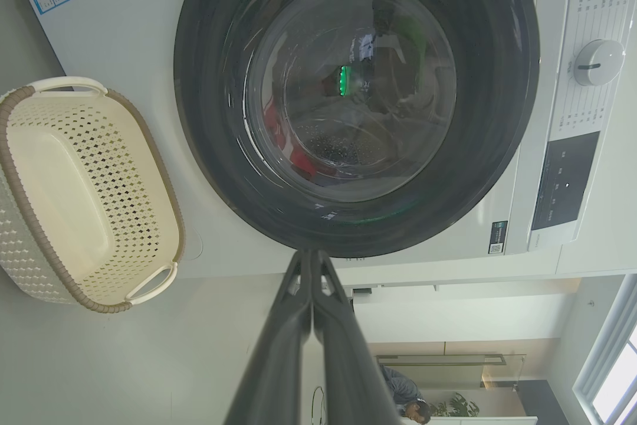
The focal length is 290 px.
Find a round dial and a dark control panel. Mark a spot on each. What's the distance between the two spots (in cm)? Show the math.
Round dial: pixel (597, 62), depth: about 31.9 cm
Dark control panel: pixel (564, 180), depth: about 41.1 cm
Difference across the image: about 13.1 cm
Depth difference = 41.1 - 31.9 = 9.2 cm
Distance = sqrt(difference across the image^2 + depth difference^2) = sqrt(13.1^2 + 9.2^2) = 16.0 cm
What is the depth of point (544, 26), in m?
0.318
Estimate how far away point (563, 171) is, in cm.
40.4
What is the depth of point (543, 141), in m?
0.384
